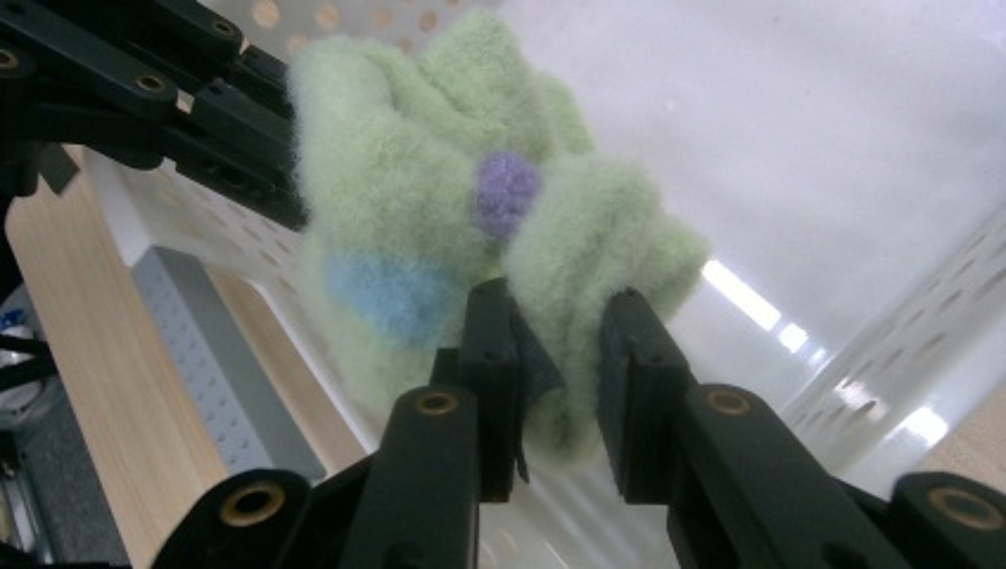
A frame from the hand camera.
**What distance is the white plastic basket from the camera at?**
about 15.9 centimeters

